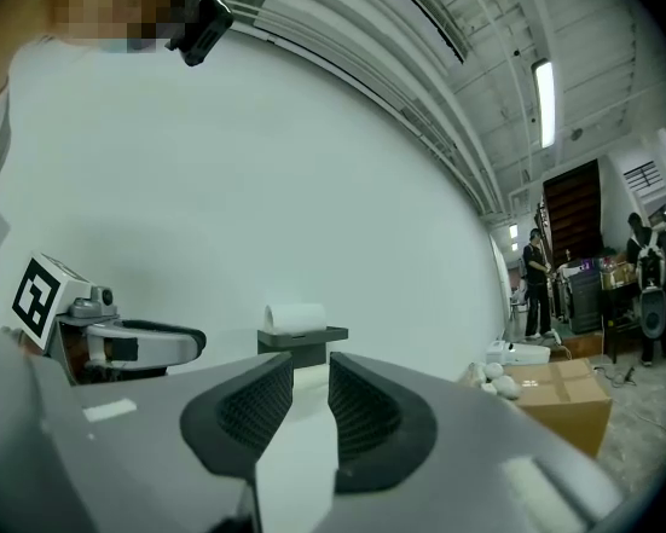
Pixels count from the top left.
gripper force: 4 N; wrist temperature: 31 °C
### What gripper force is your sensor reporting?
4 N.

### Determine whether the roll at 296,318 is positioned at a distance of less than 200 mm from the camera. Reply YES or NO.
NO

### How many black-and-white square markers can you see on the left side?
There is one black-and-white square marker.

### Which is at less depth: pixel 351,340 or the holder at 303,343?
the holder at 303,343

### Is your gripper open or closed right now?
It's open.

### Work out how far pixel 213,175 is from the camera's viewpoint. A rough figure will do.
312 mm

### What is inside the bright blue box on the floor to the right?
The box is brown cardboard, not blue.

